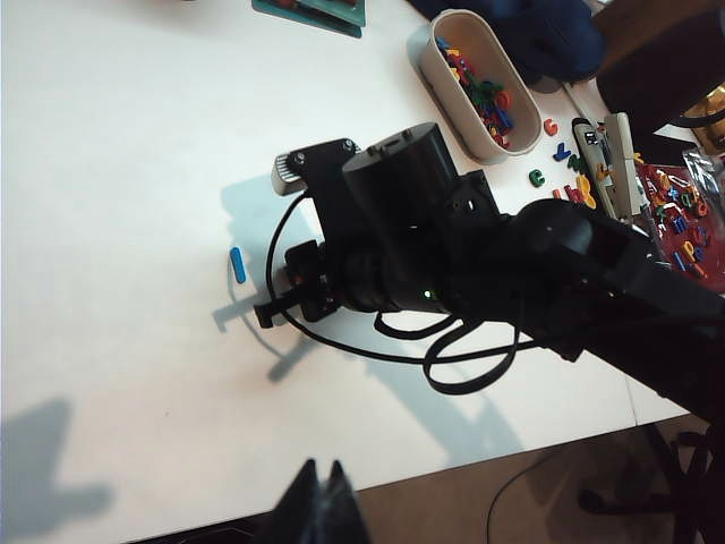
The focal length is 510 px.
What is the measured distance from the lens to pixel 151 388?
15.32 inches

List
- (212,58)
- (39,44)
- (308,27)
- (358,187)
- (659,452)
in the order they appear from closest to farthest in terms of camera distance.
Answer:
(358,187)
(39,44)
(212,58)
(308,27)
(659,452)

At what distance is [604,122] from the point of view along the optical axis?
739 mm

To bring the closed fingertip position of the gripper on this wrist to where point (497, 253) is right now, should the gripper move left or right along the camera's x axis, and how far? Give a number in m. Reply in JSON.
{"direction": "right", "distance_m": 0.074}

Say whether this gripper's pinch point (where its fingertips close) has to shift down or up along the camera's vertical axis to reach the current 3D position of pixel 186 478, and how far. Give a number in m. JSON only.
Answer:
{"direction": "down", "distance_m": 0.115}

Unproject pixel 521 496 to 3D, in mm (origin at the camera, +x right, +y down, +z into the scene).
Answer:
(408, 610, 1411)

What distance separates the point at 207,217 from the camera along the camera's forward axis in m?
0.446

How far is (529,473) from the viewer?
56.99 inches

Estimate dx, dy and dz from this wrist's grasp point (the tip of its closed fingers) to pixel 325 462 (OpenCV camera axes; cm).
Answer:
(-3.1, 12.5, 34.7)

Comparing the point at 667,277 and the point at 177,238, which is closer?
the point at 667,277

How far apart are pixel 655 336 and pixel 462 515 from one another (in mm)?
1221

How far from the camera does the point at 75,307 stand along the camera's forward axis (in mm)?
378

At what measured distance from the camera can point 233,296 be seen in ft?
1.443

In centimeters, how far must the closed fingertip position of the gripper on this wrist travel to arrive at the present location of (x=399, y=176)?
19.7

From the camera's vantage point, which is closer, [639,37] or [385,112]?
[385,112]

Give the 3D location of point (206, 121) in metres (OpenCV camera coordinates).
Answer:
(-0.151, -0.138, 0.470)

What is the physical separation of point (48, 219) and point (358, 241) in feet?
0.762

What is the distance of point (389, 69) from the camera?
1.988ft

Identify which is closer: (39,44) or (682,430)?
(39,44)

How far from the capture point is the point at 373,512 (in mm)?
1183

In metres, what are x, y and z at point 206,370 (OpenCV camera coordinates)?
(-0.133, 0.077, 0.413)

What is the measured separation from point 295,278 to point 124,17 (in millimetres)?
290

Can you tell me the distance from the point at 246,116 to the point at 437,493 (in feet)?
3.576

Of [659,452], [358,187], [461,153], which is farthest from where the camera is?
[659,452]

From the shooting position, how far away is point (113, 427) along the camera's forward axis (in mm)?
370

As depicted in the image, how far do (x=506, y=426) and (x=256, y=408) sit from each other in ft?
0.908

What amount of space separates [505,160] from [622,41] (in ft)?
0.815
